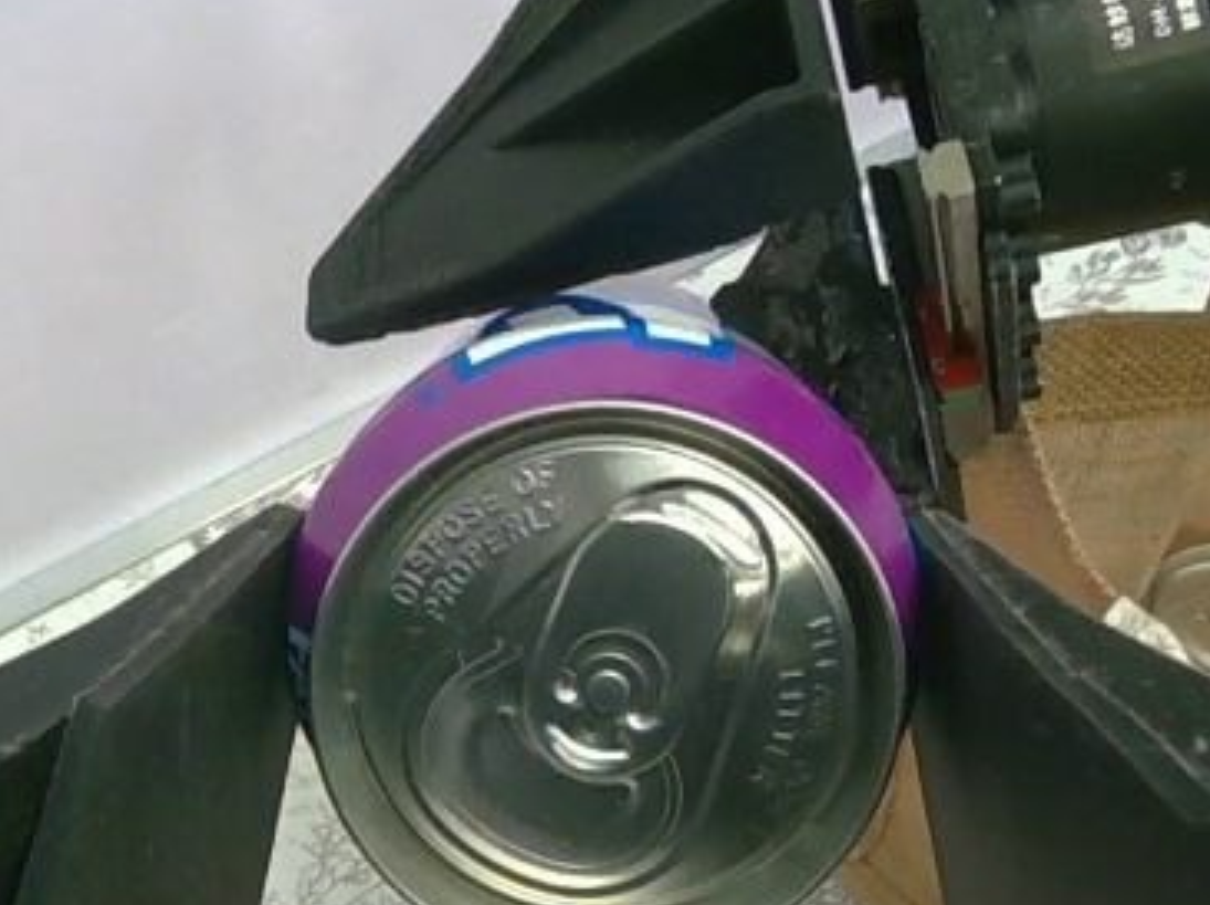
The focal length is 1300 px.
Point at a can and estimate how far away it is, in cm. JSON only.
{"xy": [605, 571], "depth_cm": 11.8}
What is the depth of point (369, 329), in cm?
17.7
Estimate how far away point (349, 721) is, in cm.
12.1
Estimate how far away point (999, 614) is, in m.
0.112
